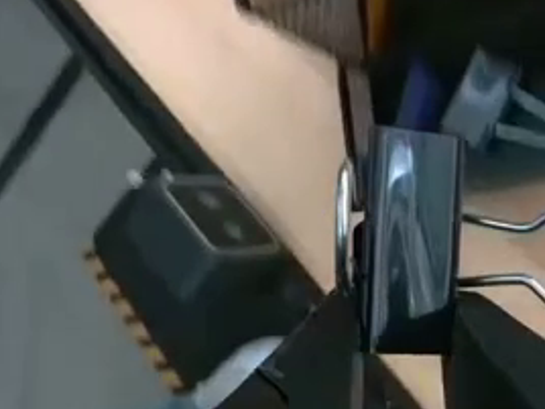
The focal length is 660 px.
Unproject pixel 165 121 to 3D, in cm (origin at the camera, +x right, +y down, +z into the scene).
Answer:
(-5.1, -4.1, 33.5)

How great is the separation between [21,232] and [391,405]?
153.1cm

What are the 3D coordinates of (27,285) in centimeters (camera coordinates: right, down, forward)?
(-56.6, 19.1, 162.4)

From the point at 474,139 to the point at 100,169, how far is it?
4.489ft

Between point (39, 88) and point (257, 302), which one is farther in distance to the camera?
point (39, 88)

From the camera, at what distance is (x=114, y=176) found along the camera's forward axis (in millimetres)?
1504

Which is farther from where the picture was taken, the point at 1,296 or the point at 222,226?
the point at 1,296

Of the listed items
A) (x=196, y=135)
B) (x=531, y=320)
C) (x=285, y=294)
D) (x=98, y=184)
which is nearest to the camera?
(x=531, y=320)

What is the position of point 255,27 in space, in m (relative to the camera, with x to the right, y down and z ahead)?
(-0.007, -0.082, 0.310)

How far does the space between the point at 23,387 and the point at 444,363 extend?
1666 millimetres

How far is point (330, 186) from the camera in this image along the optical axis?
0.28 meters

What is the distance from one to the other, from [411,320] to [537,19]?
0.16m

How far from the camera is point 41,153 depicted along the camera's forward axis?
1.64 metres

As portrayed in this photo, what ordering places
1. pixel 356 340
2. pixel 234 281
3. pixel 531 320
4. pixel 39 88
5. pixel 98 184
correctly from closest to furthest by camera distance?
1. pixel 356 340
2. pixel 531 320
3. pixel 234 281
4. pixel 98 184
5. pixel 39 88

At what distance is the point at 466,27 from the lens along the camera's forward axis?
22.1 centimetres

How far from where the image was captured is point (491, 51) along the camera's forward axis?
23.3 cm

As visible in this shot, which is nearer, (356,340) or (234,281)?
(356,340)

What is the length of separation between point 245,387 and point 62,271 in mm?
1569

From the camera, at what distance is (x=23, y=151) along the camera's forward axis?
5.492 ft

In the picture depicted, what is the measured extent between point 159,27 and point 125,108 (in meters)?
0.04

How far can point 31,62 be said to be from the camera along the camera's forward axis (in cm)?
168.4

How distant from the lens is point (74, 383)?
151.2 centimetres

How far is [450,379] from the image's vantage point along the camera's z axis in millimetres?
96
